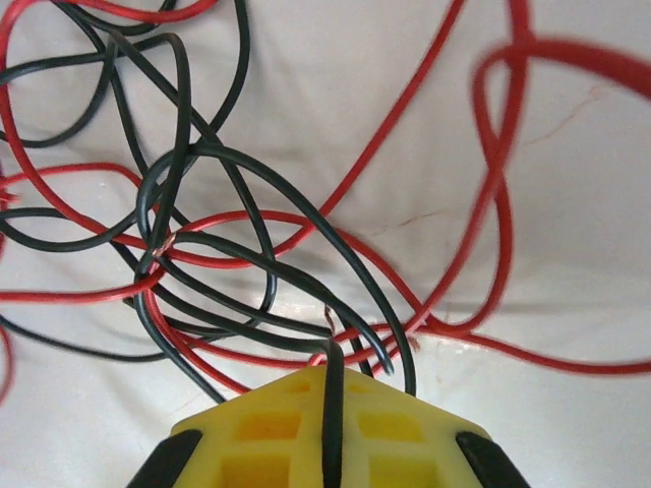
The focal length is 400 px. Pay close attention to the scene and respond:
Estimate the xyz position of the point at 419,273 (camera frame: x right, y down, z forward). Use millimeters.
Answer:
(31, 10, 129)

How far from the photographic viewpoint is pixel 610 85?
0.100 m

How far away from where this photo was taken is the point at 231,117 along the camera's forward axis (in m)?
0.135

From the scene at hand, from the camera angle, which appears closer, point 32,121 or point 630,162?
point 630,162

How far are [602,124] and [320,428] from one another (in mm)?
103

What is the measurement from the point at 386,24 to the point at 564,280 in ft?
0.294

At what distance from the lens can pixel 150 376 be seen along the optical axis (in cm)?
17.9

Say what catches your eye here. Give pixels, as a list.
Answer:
- black cable (333, 412)

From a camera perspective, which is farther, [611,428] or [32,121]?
[32,121]

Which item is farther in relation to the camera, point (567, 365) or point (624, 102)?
point (567, 365)

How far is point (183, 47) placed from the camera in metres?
0.129

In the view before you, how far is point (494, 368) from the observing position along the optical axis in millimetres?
129

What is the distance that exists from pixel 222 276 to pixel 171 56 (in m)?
0.079

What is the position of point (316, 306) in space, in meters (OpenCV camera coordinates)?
(-0.002, 0.022, 0.143)

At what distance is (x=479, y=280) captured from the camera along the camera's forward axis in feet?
0.404

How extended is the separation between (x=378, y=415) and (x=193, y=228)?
9.6 cm

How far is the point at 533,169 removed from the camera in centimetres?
11.1

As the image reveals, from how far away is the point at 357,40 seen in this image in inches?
4.57
